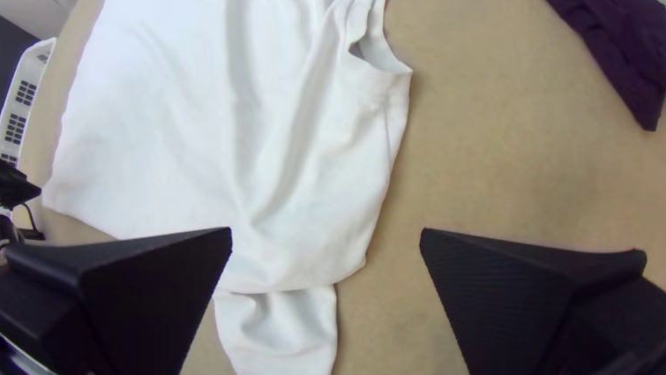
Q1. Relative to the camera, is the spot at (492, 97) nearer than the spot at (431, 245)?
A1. no

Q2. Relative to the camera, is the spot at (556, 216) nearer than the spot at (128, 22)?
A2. yes

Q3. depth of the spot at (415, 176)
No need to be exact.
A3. about 25 cm

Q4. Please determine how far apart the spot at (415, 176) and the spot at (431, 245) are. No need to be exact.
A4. about 16 cm

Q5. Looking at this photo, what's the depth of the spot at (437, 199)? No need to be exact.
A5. about 25 cm

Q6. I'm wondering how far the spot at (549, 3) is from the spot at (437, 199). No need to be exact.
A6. about 27 cm

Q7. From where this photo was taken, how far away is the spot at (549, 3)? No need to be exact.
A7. about 23 cm

